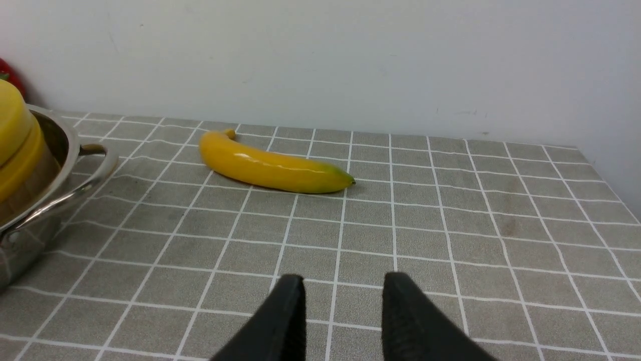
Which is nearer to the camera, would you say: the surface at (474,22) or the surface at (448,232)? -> The surface at (448,232).
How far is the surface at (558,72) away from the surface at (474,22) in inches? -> The distance is about 4.5 inches.
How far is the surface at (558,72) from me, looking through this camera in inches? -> Roughly 20.5 inches from the viewpoint.
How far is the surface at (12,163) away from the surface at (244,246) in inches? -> 6.9 inches
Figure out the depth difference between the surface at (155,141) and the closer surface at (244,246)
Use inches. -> By about 6.0 inches.
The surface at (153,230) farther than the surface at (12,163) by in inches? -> By about 3.0 inches.
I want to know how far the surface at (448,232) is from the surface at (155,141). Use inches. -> Straight line: 13.7 inches.
